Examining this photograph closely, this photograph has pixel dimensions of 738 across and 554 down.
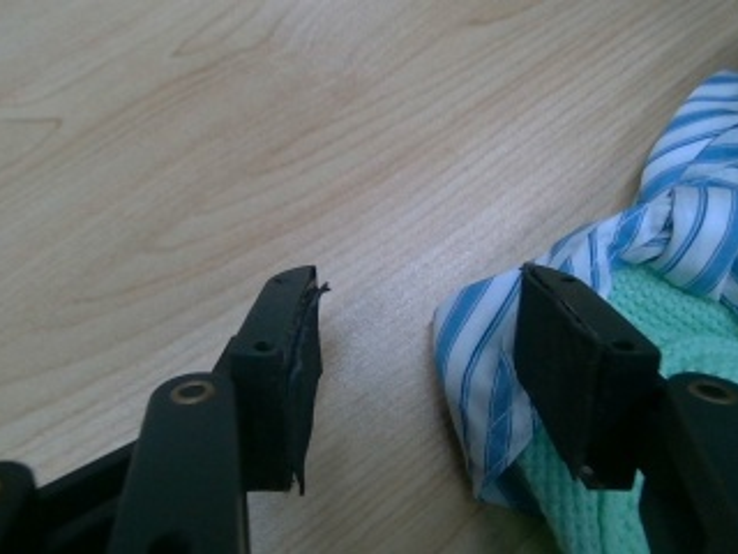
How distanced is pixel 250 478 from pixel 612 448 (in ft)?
0.175

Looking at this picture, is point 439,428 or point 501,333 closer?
point 501,333

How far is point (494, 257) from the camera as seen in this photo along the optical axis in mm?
132

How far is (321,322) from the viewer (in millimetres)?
126

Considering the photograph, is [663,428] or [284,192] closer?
[663,428]

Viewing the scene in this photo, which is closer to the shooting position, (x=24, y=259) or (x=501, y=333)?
(x=501, y=333)

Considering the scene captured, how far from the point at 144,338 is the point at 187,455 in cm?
7.5

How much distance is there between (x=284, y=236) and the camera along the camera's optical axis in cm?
13.2

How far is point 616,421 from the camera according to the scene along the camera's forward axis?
0.069 m

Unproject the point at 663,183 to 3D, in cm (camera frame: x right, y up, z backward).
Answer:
(7.4, 2.4, -12.6)

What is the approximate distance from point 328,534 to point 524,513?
44mm

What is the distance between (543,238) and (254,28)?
0.106 m

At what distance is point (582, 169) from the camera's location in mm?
140

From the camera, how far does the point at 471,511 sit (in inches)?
4.47

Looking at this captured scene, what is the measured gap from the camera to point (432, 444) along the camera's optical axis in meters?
0.118

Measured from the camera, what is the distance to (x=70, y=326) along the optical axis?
0.406 ft

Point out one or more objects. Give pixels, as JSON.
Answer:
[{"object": "green knit", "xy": [709, 335]}]

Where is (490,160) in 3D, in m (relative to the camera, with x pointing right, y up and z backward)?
(0.034, 0.033, -0.141)
